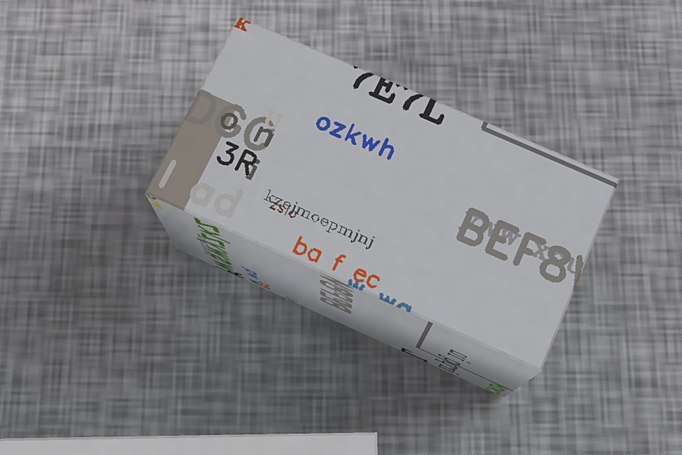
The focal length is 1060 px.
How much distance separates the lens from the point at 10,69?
43.4cm

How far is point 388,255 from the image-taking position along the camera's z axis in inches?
13.33

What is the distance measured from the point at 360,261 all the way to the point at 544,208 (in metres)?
0.062

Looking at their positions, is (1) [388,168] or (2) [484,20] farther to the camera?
(2) [484,20]

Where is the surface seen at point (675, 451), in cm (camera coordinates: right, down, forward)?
(12.5, 8.3, 39.7)

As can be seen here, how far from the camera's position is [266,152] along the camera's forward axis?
34.7cm

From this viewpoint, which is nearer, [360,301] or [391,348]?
[360,301]

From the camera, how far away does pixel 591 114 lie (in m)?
0.432

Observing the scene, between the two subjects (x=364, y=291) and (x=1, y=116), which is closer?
(x=364, y=291)

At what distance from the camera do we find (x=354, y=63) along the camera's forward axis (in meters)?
0.437

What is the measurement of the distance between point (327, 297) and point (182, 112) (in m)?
0.110

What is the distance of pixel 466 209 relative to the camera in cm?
34.3

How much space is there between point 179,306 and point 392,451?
3.85 inches

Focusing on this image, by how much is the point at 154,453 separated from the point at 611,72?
242mm

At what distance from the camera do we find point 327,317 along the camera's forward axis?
1.341 feet

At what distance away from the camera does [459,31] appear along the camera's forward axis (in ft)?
1.446

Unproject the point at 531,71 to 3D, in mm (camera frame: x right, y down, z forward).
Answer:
(78, -64, 437)

